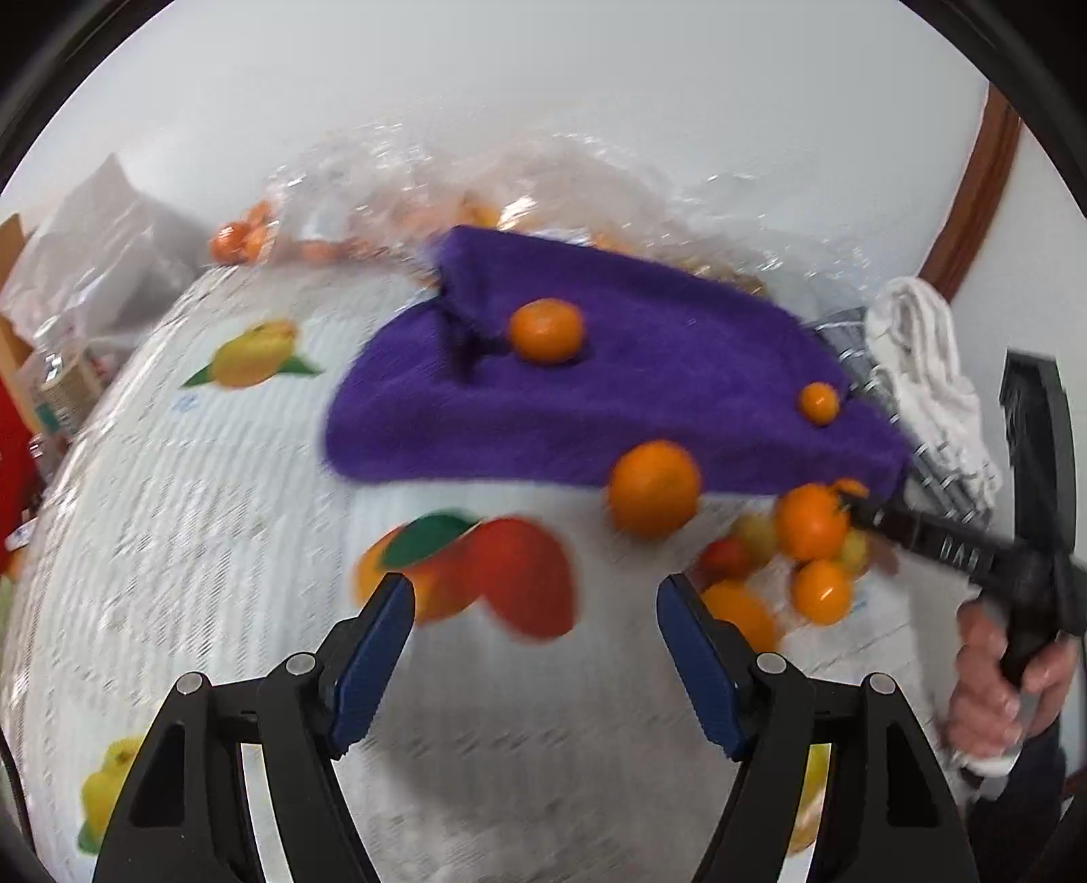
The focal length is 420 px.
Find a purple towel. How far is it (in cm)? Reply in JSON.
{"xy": [696, 363], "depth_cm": 28.2}
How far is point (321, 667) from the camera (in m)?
0.069
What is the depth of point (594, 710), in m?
0.125
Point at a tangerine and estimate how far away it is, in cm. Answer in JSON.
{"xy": [809, 516], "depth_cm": 17.1}
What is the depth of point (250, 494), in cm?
14.5
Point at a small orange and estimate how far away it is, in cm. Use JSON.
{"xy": [545, 332], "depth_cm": 21.4}
